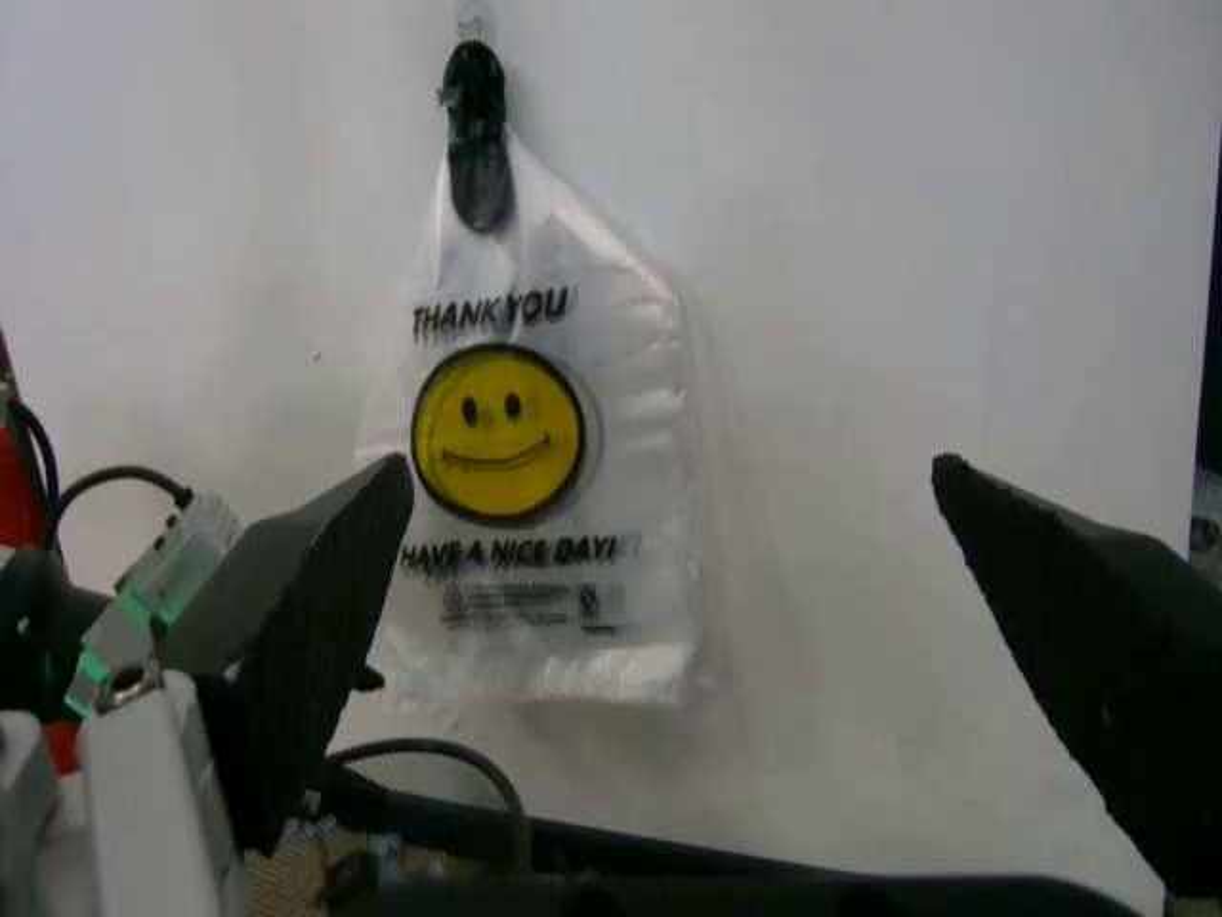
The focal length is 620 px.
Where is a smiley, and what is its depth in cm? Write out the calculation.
Position in the image: (499, 428)
Opposite edges: (411, 433), (585, 433)
Apparent size = 585 - 411 = 174 px
True size ≈ 15.8 cm
Distance = focal length * true size / apparent size = 620 * 15.8 / 174 = 56.3 cm
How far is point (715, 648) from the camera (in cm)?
55.4
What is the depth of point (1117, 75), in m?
0.390
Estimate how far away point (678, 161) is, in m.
0.490
